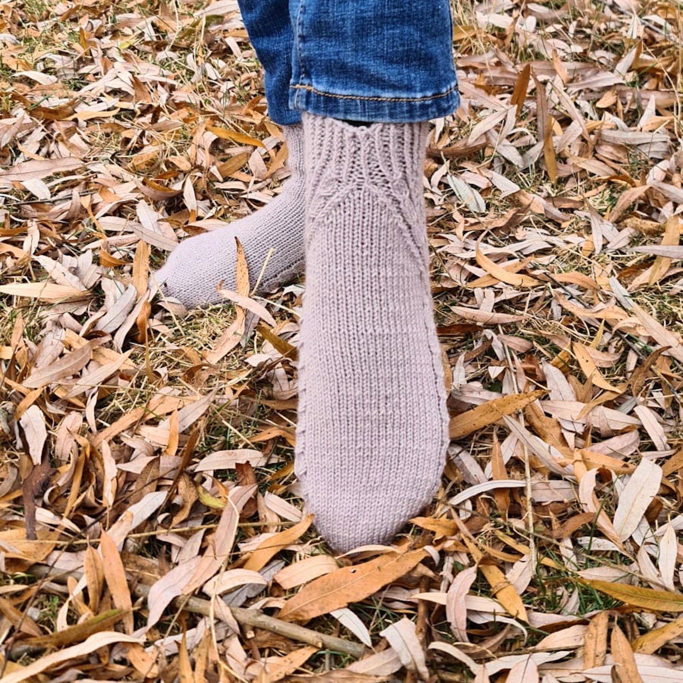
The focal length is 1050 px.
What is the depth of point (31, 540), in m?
0.62
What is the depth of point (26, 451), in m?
0.68
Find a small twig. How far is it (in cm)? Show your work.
Position in the image: (237, 614)
Endpoints: (33, 567), (363, 649)
Apparent size = √((363 - 33)² + (649 - 567)²) = 340 px
Real size ≈ 19.4 cm
Depth = focal length · real size / apparent size = 1050 · 19.4 / 340 = 59.9 cm
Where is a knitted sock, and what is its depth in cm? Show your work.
Position in the image: (366, 335)
Endpoints: (366, 127), (369, 540)
Apparent size = √((369 - 366)² + (540 - 127)²) = 413 px
Real size ≈ 25.1 cm
Depth = focal length · real size / apparent size = 1050 · 25.1 / 413 = 63.8 cm
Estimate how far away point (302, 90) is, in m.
0.60
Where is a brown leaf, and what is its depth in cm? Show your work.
Position in the image: (349, 585)
Endpoints: (278, 615), (425, 551)
Apparent size = √((425 - 278)² + (615 - 551)²) = 160 px
Real size ≈ 9.3 cm
Depth = focal length · real size / apparent size = 1050 · 9.3 / 160 = 61.0 cm
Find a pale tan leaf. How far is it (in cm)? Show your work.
Position in the image: (220, 539)
Endpoints: (189, 593), (251, 486)
Apparent size = √((251 - 189)² + (593 - 486)²) = 124 px
Real size ≈ 7.5 cm
Depth = focal length · real size / apparent size = 1050 · 7.5 / 124 = 63.5 cm
